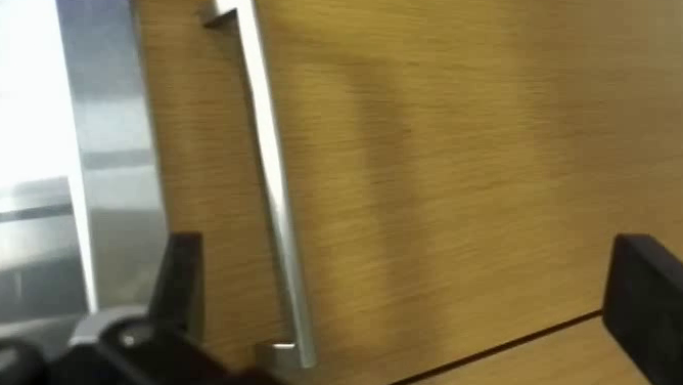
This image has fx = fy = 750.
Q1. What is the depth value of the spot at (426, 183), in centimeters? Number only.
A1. 44.1

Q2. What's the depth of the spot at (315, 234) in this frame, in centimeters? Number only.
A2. 37.5

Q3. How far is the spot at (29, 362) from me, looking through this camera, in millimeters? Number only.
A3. 103

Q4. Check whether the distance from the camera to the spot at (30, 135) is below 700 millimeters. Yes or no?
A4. yes

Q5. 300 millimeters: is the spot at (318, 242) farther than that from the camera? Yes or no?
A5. yes

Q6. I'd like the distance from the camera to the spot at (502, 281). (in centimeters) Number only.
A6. 47.4

